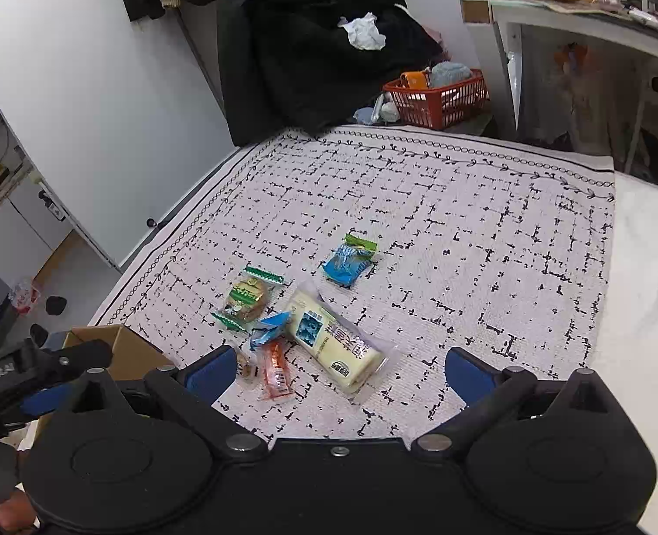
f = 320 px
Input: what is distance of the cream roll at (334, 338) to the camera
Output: 273 millimetres.
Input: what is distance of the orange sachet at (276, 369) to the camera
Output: 288 millimetres.
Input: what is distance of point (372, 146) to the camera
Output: 497 millimetres.
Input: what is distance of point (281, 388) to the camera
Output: 279 millimetres.
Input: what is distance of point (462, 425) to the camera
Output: 61 millimetres.
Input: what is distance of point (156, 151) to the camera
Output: 1293 millimetres.
